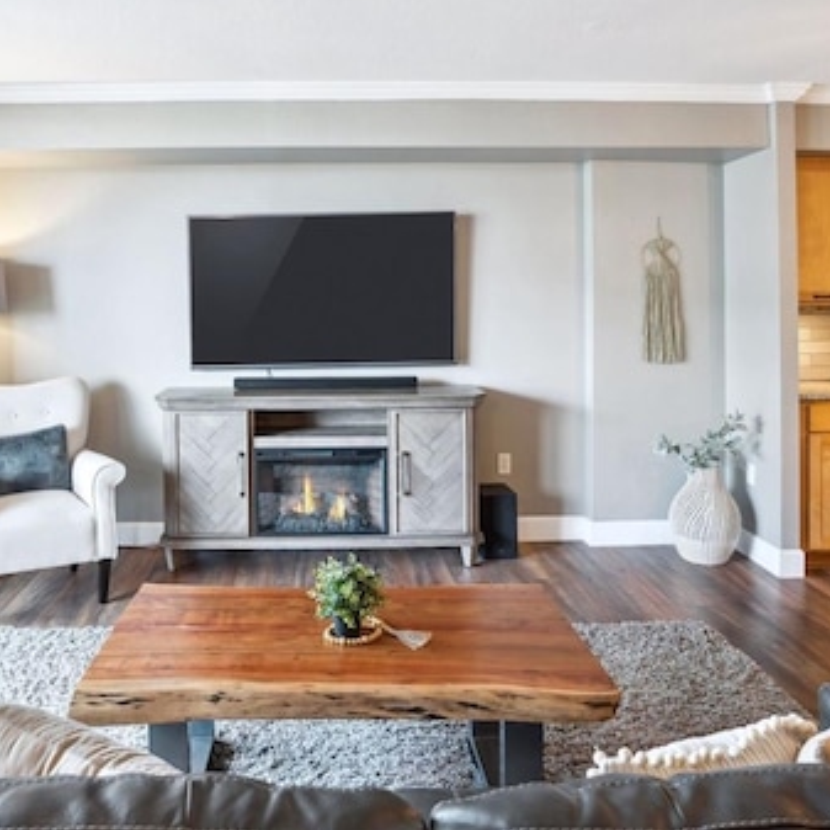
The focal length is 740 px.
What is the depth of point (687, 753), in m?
0.98
